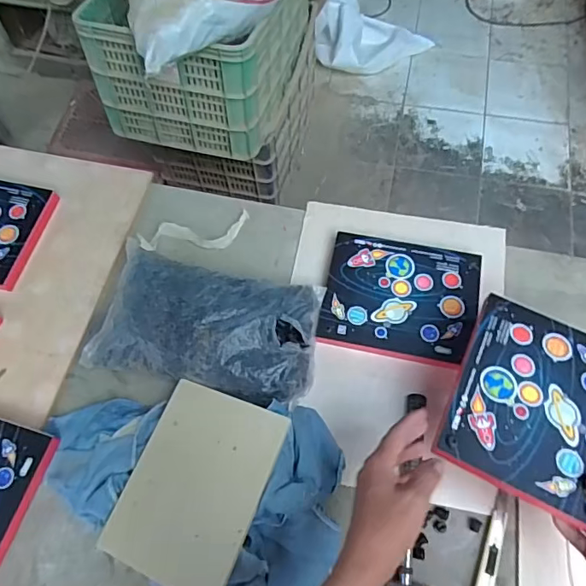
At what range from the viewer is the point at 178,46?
919 mm

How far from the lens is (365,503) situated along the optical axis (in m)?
0.414

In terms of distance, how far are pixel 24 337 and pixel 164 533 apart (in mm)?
337

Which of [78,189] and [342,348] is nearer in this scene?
[342,348]

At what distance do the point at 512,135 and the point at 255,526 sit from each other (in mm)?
1641

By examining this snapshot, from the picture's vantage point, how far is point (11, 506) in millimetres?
567

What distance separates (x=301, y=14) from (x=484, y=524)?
131.0 cm

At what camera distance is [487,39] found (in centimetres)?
188.8

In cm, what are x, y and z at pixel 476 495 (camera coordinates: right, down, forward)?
(21.9, 24.1, 57.6)

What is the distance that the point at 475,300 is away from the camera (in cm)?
65.2

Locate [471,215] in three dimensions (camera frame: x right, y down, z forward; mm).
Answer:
(587, -255, 1591)

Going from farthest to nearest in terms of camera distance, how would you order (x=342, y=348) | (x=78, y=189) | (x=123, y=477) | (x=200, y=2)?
(x=200, y=2) > (x=78, y=189) > (x=342, y=348) > (x=123, y=477)

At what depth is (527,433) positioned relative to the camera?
1.630ft

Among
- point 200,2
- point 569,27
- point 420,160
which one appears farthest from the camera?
point 569,27

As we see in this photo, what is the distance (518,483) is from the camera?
47.2 centimetres

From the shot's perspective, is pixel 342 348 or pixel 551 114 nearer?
pixel 342 348

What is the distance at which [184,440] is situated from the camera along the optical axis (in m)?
0.574

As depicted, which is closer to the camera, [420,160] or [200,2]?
[200,2]

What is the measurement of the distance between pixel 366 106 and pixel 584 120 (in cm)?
77.4

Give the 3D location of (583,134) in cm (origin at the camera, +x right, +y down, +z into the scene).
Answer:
(102.0, -55.6, 169.4)

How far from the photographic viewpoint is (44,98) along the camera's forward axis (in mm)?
1750

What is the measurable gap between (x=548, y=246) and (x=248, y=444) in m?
1.375

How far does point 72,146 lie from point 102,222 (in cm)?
125.5
